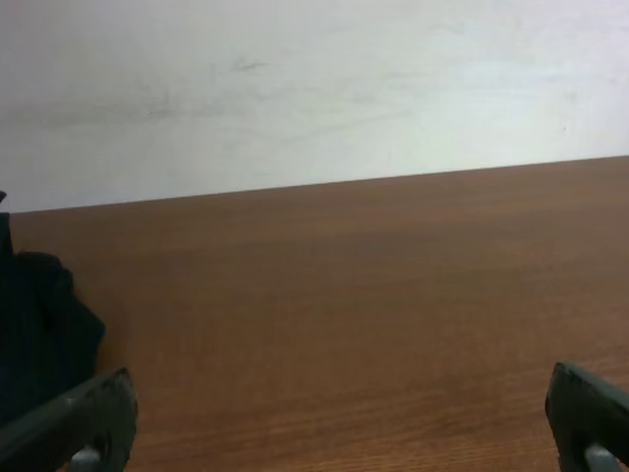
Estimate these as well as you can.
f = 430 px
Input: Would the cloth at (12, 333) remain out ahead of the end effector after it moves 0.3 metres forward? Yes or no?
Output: No
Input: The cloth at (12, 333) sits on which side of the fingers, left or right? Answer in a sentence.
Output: To reach the cloth at (12, 333), the hand has to go left.
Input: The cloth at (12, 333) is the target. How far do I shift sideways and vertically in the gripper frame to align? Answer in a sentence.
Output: Aligning the claw with the cloth at (12, 333) in the gripper frame takes 0.235 metres to the left and 0.120 metres down.
